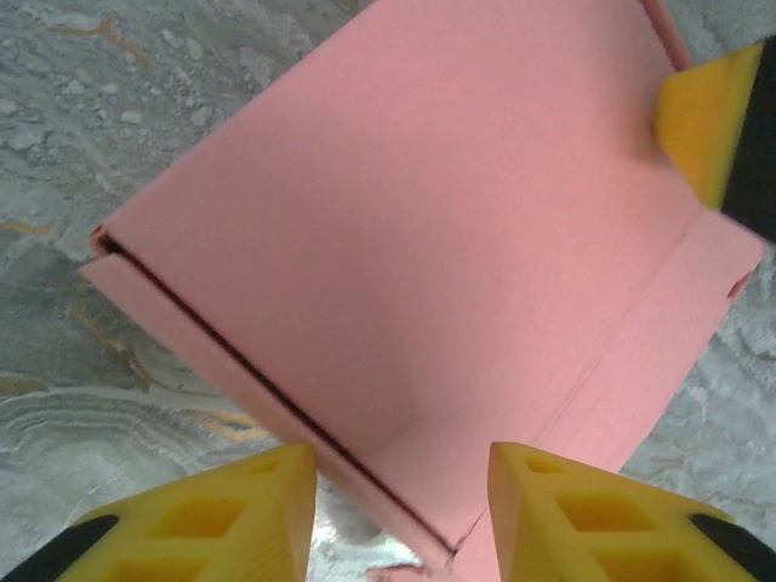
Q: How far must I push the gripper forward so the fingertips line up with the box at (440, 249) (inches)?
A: 1.2 in.
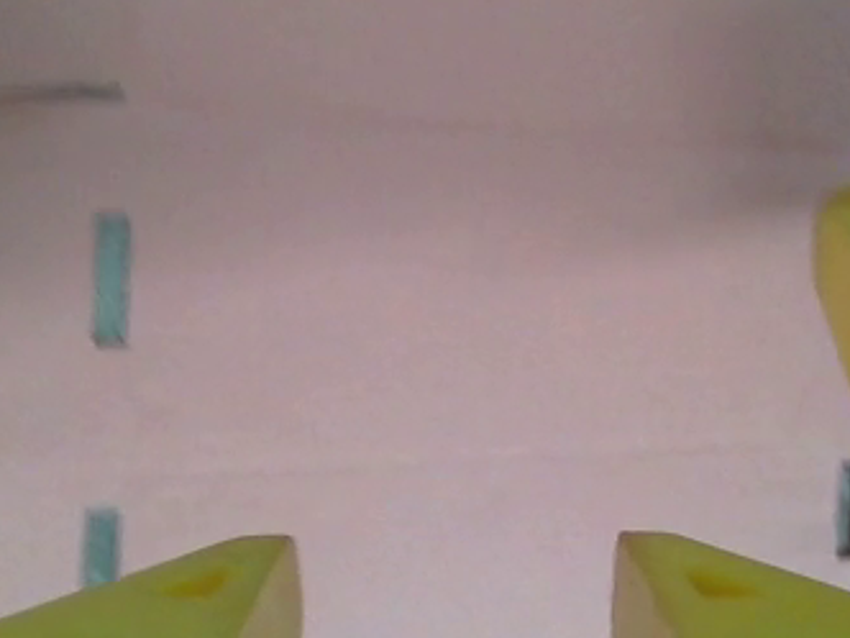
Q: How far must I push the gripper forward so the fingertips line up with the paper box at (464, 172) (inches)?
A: 3.7 in.
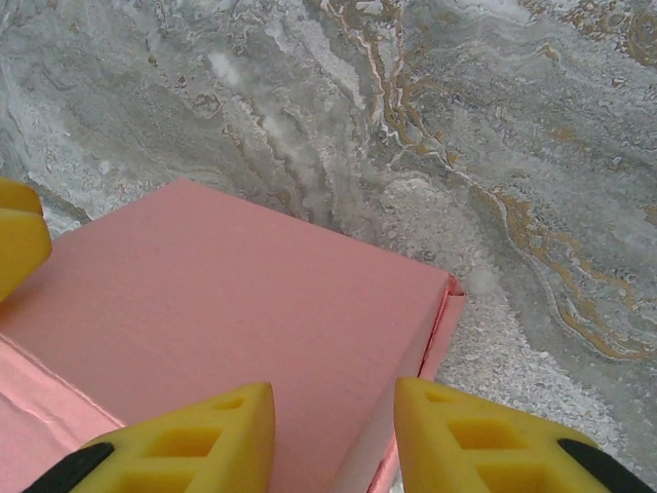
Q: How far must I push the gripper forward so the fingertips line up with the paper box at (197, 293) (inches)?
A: 2.0 in.
